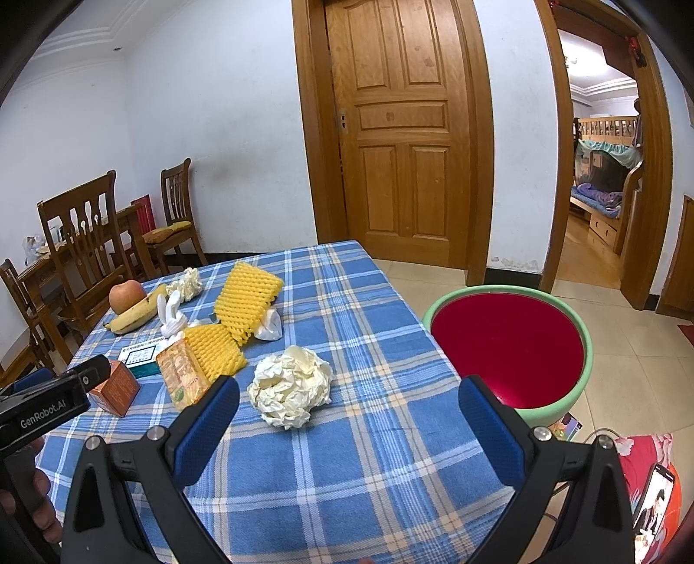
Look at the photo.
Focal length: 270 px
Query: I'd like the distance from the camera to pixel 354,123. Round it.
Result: approximately 134cm
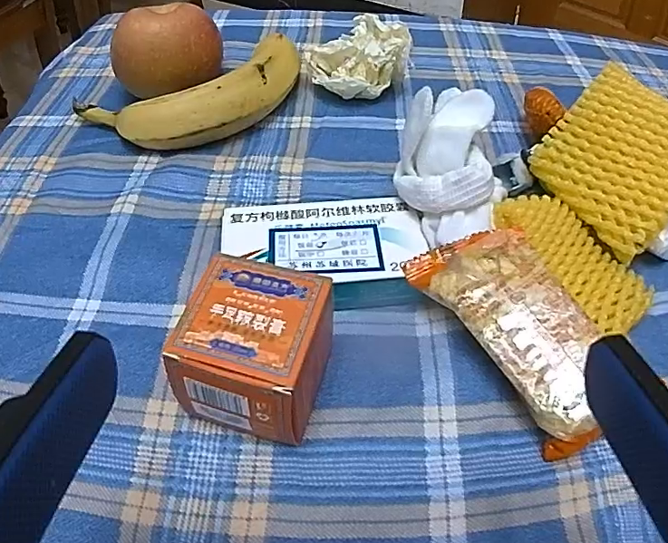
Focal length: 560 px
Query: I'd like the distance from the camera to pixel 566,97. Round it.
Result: approximately 36cm
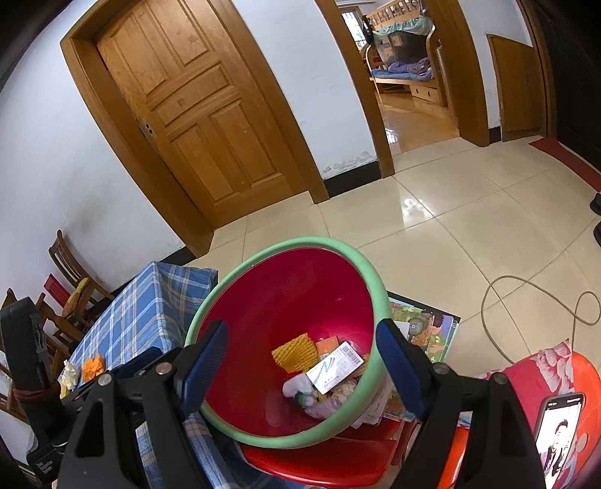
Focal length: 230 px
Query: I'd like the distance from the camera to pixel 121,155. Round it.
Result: approximately 92cm
